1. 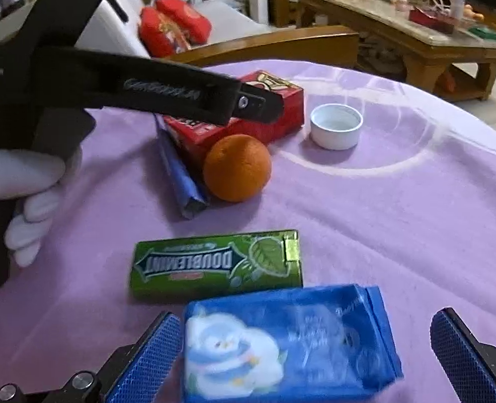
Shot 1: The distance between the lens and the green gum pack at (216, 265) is 13.8cm.
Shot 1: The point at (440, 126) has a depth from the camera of 21.2cm.
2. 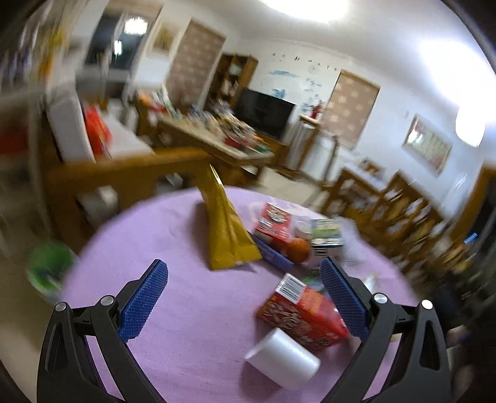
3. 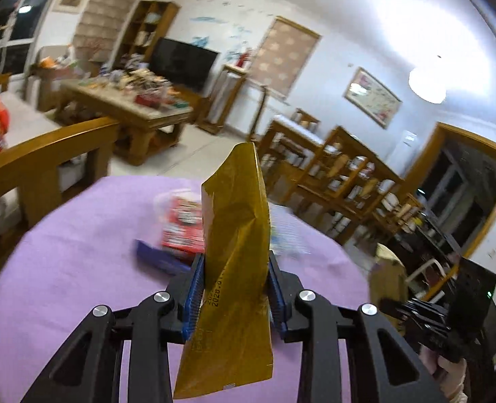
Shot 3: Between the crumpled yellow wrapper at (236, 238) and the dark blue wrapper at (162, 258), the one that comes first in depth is the crumpled yellow wrapper.
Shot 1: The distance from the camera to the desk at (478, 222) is 15.1cm.
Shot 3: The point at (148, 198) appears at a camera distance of 28.0cm.
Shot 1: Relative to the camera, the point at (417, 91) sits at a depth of 25.1cm.
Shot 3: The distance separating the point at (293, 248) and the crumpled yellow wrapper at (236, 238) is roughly 28.1cm.
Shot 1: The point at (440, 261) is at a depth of 14.0cm.
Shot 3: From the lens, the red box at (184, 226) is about 23.8cm away.
